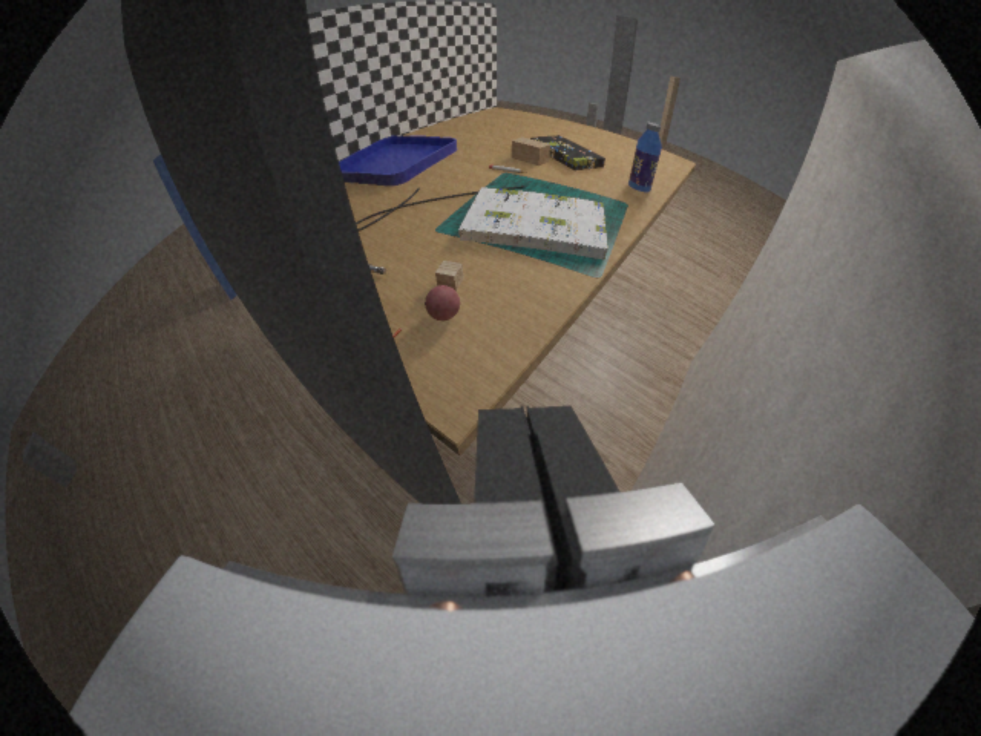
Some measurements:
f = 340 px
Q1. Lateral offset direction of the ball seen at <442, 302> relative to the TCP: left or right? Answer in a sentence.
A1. Aligning the TCP with the ball seen at <442, 302> requires a shift to the left.

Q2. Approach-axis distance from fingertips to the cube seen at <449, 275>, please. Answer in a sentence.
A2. The along-axis distance from the fingertips to the cube seen at <449, 275> works out to 34.6 cm.

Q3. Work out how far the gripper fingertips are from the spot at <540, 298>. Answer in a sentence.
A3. The spot at <540, 298> is located 35.4 cm from the end effector's fingertips.

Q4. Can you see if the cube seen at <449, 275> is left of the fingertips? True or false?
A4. true

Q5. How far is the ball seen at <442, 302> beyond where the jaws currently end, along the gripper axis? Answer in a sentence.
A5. Along where the gripper points, the separation between its tips and the ball seen at <442, 302> is 29.4 cm.

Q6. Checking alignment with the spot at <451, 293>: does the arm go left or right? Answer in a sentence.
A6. To grasp the spot at <451, 293>, the jaws have to slide left.

